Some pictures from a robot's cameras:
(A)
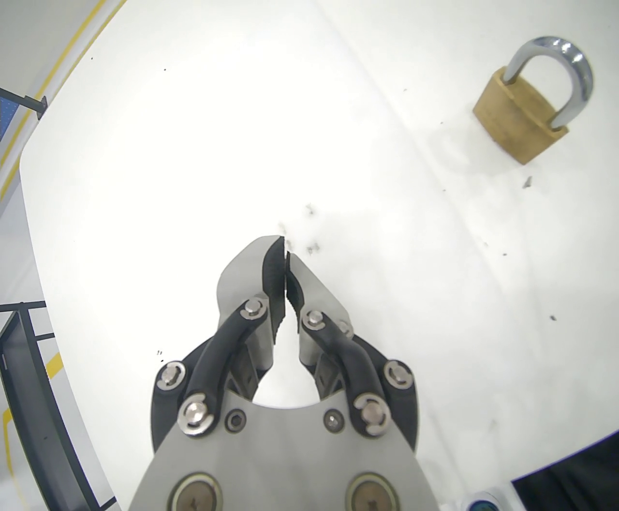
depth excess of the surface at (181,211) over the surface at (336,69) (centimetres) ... 4
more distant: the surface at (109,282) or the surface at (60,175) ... surface at (60,175)
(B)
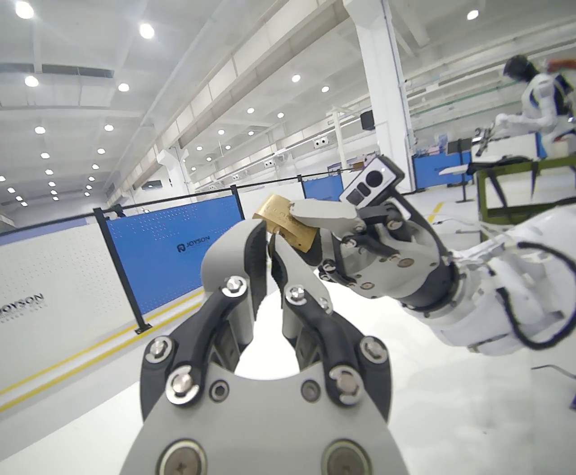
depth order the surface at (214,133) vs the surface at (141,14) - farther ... surface at (214,133)
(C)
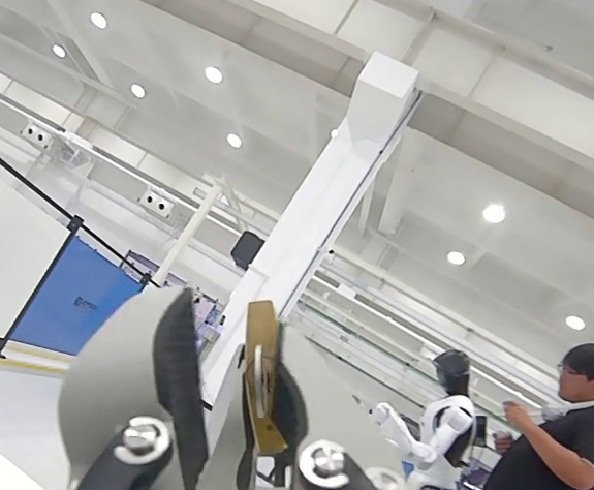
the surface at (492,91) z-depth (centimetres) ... 376
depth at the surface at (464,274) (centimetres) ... 611
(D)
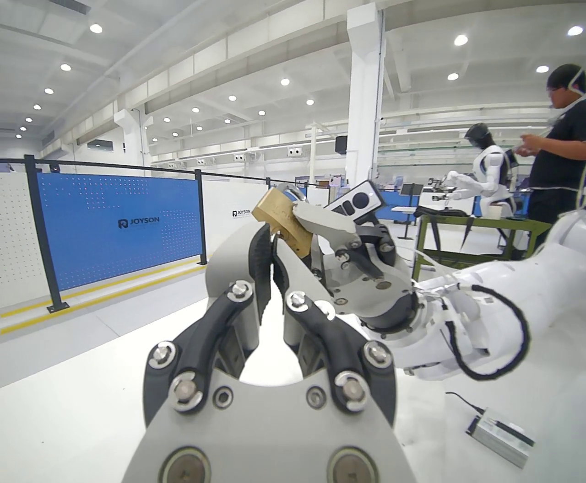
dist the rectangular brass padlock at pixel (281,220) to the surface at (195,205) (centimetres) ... 270
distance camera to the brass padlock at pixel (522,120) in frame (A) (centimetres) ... 10
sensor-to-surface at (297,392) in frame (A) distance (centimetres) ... 16
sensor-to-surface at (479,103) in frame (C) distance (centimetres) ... 375
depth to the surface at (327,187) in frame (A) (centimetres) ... 16
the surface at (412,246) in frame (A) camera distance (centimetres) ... 14
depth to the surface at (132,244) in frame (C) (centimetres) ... 616
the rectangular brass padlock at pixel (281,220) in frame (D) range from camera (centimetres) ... 14
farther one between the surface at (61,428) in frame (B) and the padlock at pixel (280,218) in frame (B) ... surface at (61,428) in frame (B)
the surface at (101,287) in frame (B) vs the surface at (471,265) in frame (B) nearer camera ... surface at (471,265) in frame (B)
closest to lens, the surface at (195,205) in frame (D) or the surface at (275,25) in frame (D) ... surface at (195,205) in frame (D)
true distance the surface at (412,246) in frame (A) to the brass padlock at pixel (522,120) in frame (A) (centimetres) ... 8
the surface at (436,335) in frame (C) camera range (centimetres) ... 581
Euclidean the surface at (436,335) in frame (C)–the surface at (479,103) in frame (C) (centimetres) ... 291
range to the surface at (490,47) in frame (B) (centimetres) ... 347
